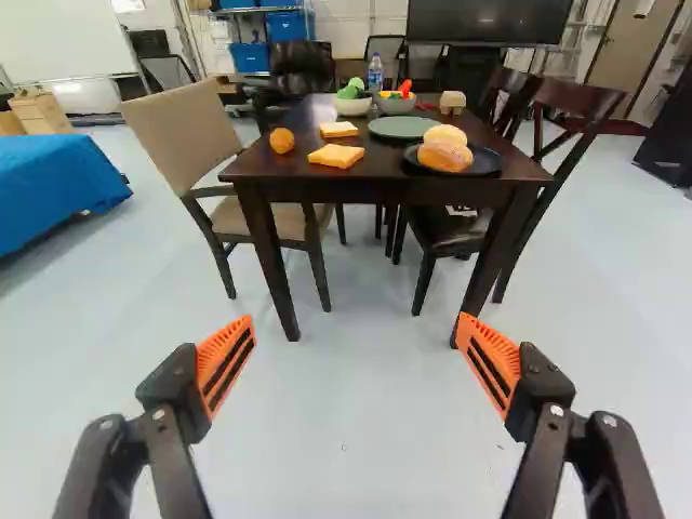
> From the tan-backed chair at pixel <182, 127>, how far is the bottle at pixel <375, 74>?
About 785 millimetres.
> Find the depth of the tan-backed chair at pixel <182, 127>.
About 870 millimetres.
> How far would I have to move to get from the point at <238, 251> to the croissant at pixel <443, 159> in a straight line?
About 1325 millimetres.
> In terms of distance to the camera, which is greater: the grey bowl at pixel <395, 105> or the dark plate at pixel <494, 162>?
The grey bowl.
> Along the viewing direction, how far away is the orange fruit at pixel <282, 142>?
About 702 millimetres.
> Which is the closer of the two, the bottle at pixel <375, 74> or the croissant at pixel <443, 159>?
The croissant.
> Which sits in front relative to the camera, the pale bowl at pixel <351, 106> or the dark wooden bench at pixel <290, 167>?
The dark wooden bench.
